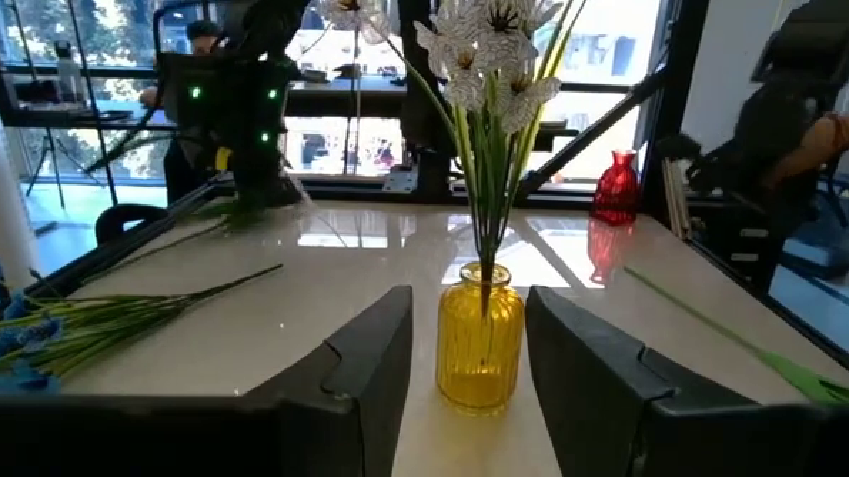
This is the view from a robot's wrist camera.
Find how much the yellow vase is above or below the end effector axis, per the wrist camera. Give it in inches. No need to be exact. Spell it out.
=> Five inches down
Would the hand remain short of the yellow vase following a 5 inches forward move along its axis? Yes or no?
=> Yes
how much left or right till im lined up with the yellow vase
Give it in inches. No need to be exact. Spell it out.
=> One inch right
